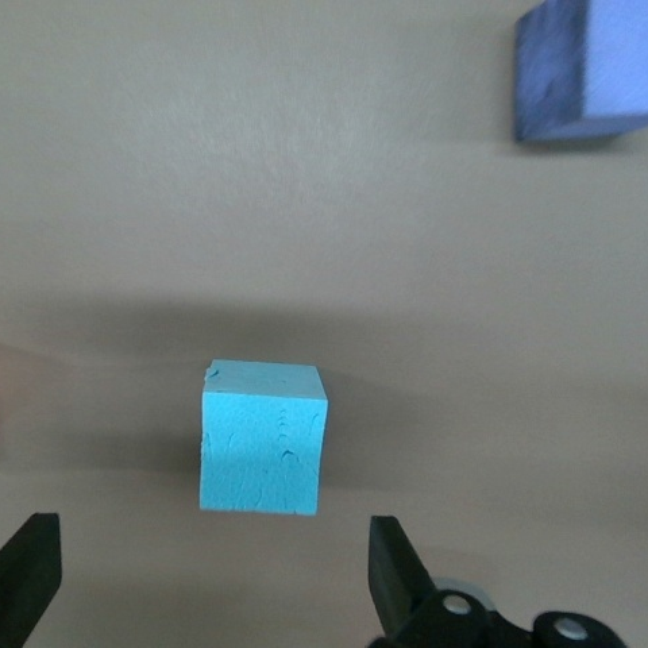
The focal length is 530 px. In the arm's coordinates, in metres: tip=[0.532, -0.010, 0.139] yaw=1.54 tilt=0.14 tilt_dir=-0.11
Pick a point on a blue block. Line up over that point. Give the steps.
Blue block: at (265, 408)
Where the gripper would land: (229, 422)
Gap right in the picture ≈ 0.017 m
Gap up in the picture ≈ 0.007 m
Picture right, in the arm's axes = (cos(yaw), sin(yaw)) = (cos(1.54), sin(1.54)) = (0.031, 1.000)
Picture up, in the arm's axes = (-sin(yaw), cos(yaw)) = (-1.000, 0.031)
Move = gap right × picture right + gap up × picture up = 0.017 × (0.031, 1.000) + 0.007 × (-1.000, 0.031) = (-0.006, 0.017) m
Target = tip + move = (0.532, -0.010) + (-0.006, 0.017) = (0.526, 0.007) m
Distance to move = √((-0.006)² + 0.017²) = 0.018 m
Lined up before moving (within 0.02 m)? 0.018 < 0.02, so yes
